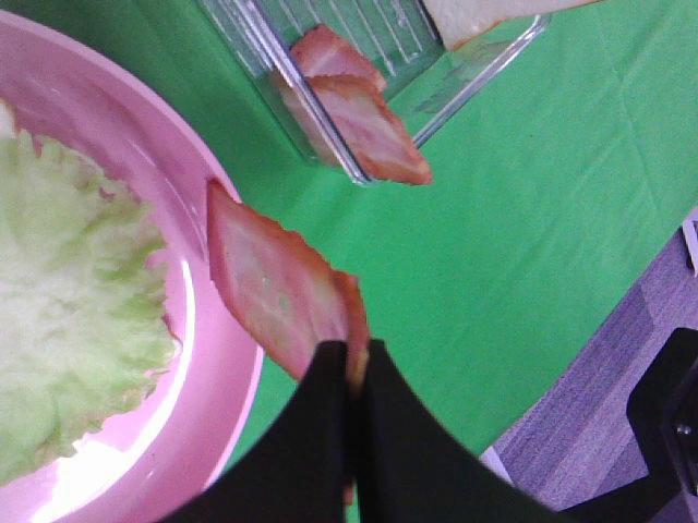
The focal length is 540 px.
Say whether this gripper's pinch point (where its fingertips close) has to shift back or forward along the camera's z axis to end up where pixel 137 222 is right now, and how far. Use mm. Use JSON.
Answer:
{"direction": "forward", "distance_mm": 65}

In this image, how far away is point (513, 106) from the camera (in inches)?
12.23

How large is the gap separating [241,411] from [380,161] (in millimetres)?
108

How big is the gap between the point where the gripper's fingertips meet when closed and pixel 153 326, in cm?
9.7

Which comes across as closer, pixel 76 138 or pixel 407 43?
pixel 76 138

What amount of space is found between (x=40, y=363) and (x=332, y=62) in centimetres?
16.3

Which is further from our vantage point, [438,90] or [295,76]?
[438,90]

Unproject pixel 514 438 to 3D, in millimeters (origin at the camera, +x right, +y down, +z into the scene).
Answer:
(439, 527, 1422)

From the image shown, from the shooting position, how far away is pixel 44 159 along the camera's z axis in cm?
16.8

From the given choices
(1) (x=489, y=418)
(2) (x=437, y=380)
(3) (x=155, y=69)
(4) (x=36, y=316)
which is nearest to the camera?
(4) (x=36, y=316)

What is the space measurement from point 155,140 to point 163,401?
0.102 metres

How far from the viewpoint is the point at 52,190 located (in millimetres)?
170

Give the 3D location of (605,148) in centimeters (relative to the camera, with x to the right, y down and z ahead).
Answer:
(17.3, -6.0, 36.3)

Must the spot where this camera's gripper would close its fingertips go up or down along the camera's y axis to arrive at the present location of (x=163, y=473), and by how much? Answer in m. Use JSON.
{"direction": "down", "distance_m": 0.059}

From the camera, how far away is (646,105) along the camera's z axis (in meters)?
0.382

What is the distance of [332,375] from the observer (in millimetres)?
98

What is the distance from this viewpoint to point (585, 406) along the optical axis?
1573 mm

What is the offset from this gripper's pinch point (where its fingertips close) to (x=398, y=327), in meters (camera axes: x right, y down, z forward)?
(0.027, 0.016, 0.163)

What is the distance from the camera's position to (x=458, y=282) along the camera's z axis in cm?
30.4

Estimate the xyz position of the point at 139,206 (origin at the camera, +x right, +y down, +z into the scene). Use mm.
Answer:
(-72, -11, 187)

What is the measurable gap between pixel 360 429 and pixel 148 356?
11.9 centimetres

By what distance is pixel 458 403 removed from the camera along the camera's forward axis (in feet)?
1.034

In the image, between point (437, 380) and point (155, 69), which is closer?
point (155, 69)

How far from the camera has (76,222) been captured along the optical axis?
17.5 centimetres

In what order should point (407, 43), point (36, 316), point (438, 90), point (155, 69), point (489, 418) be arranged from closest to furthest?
point (36, 316) < point (155, 69) < point (438, 90) < point (407, 43) < point (489, 418)

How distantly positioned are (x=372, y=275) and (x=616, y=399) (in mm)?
1674

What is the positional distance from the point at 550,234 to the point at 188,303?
0.233m
